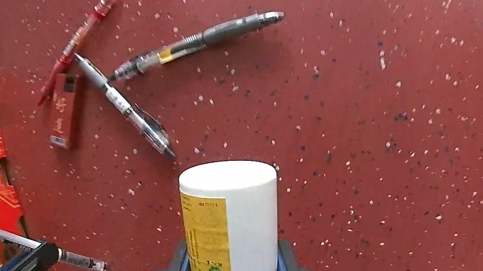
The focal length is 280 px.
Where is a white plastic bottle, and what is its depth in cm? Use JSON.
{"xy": [236, 229], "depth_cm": 8.8}
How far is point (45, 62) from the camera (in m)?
0.23
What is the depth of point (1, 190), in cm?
24.1
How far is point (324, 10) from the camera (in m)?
0.16
